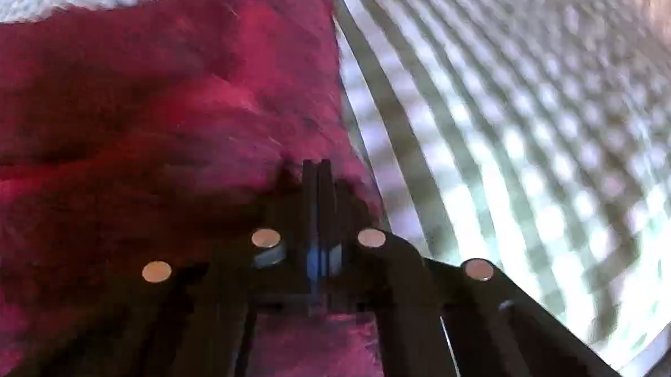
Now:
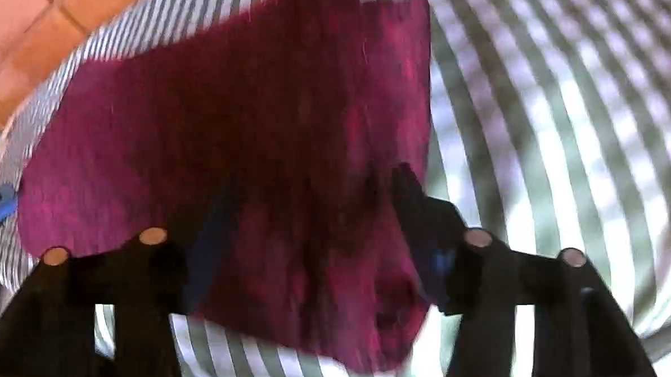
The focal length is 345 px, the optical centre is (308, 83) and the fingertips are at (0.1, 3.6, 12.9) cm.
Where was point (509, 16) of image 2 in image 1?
[426, 87]
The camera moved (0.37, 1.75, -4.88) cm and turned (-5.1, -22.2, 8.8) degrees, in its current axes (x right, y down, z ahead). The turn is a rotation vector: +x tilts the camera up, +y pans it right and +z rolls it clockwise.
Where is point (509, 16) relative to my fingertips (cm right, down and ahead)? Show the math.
Match in image 1: (426, 87)
Lens distortion: too large to triangulate
Estimated depth ≈ 21.2 cm
Right of the camera ≈ 14.3 cm
Down from the camera ≈ -4.8 cm
Offset = (right, down, depth) - fingertips = (14.3, -4.8, 21.2) - (0.1, 3.6, 12.9) = (14.2, -8.4, 8.3) cm
Between the fingers? no
